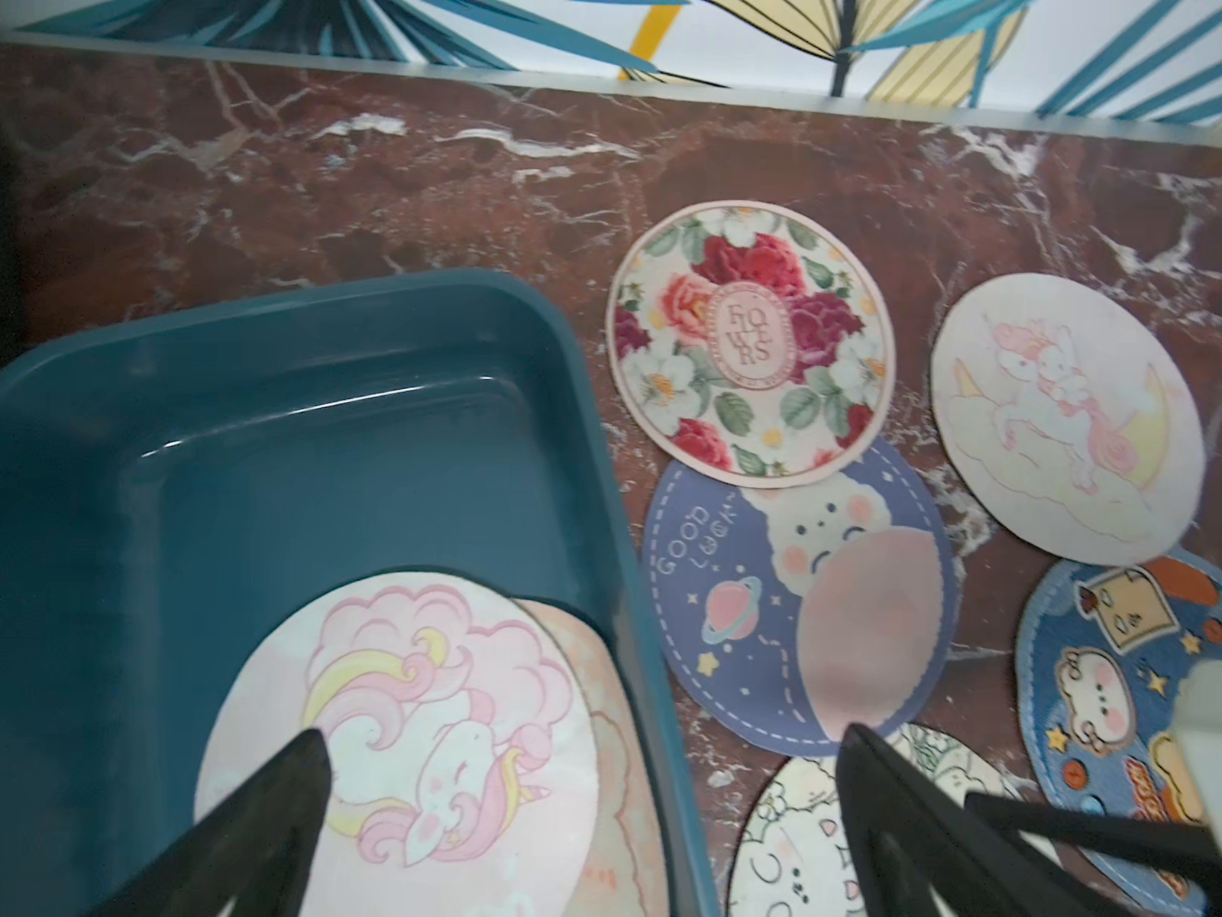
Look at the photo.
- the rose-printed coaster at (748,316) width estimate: 179 millimeters
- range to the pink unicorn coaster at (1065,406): 323 millimeters
